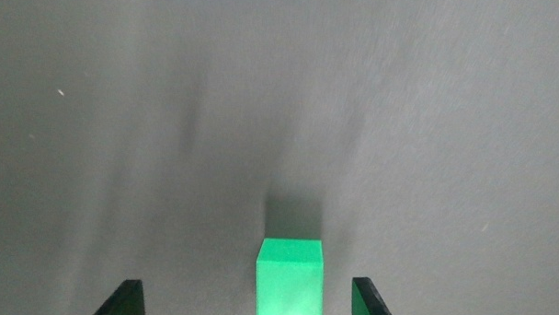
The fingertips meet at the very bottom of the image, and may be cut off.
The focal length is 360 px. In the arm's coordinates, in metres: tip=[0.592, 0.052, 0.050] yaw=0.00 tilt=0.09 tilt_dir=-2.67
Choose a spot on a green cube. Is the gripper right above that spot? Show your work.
Green cube: pixel (290, 280)
Spot straight below the gripper: (254, 282)
Error right in the image ≈ 0.019 m
Error up in the image ≈ 0.001 m
Image right, in the arm's axes = (cos(yaw), sin(yaw)) = (cos(0.00), sin(0.00)) = (1.000, 0.000)
Image up, in the arm's axes = (-sin(yaw), cos(yaw)) = (0.000, 1.000)
Move = error right × image right + error up × image up = 0.019 × (1.000, 0.000) + 0.001 × (0.000, 1.000) = (0.019, 0.001) m
Target = tip + move = (0.592, 0.052) + (0.019, 0.001) = (0.611, 0.053) m
Length of the move = √(0.019² + 0.001²) = 0.019 m
Lined up (within 0.02 m)? 0.019 < 0.02, so yes
